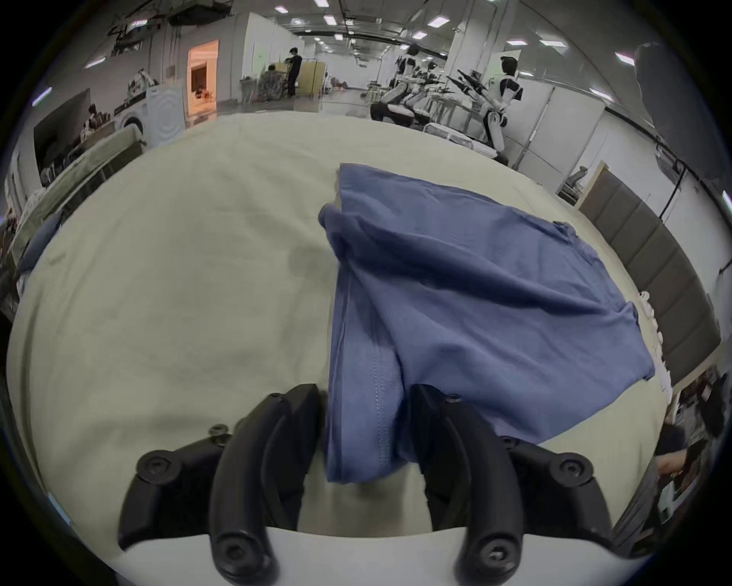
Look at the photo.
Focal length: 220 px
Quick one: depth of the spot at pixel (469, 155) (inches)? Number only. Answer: 23
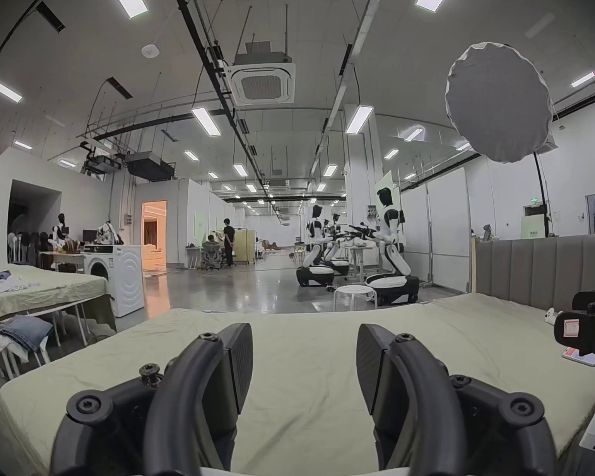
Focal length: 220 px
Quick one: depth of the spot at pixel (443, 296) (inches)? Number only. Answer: 103
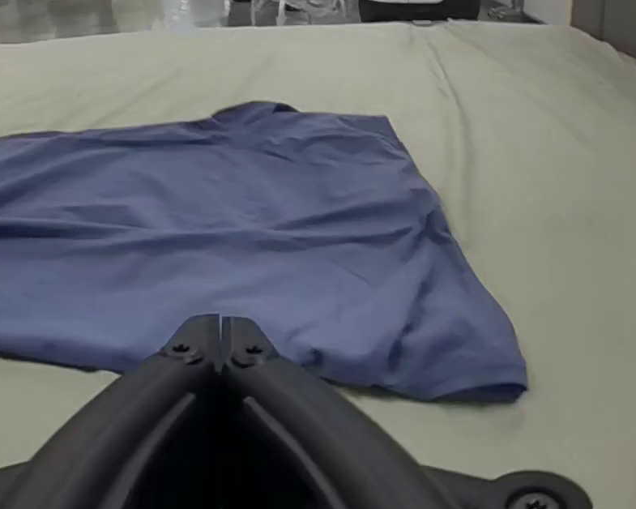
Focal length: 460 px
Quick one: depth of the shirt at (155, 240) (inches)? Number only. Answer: 14
